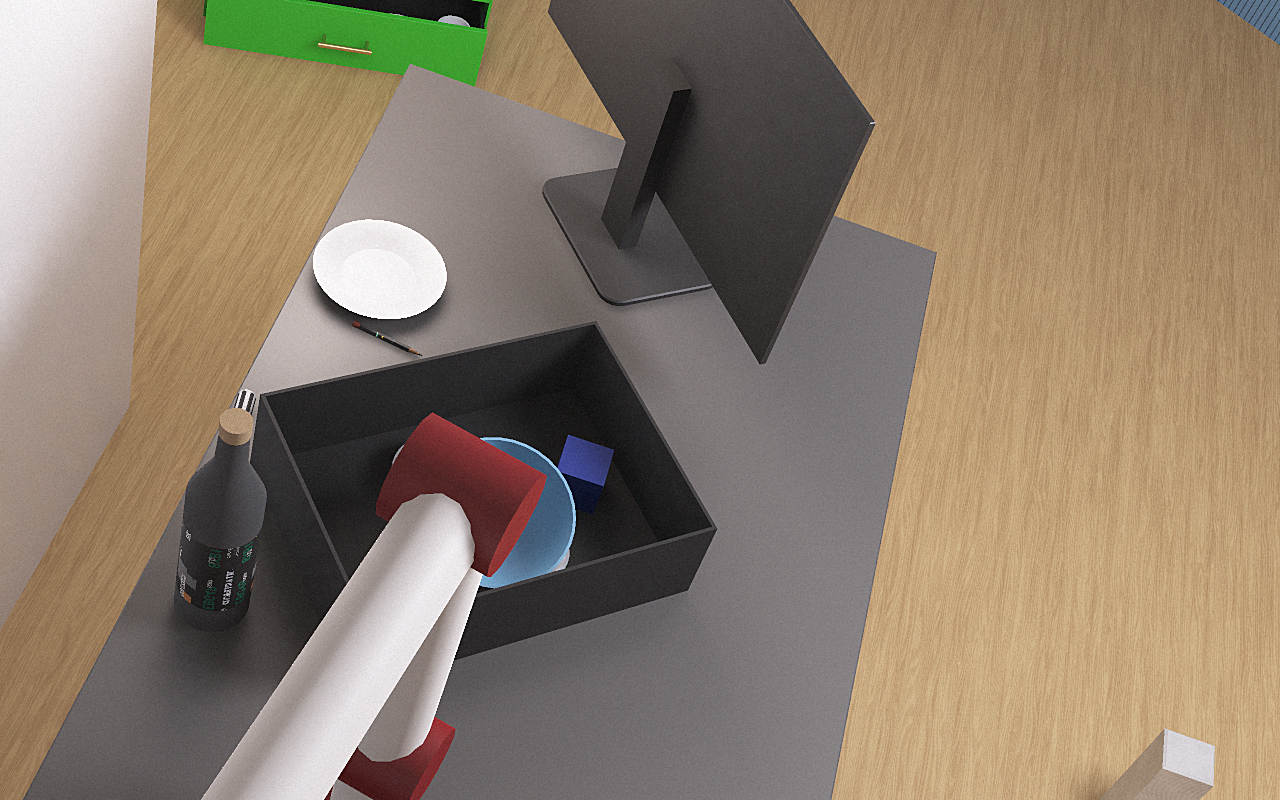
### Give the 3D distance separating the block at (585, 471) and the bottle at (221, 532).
0.46 m

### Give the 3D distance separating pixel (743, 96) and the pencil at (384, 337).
0.50 m

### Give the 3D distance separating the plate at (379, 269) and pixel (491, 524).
0.96 m

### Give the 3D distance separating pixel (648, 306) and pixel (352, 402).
0.46 m

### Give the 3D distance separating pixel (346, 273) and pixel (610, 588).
0.54 m

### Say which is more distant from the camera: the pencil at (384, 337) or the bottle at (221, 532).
The pencil

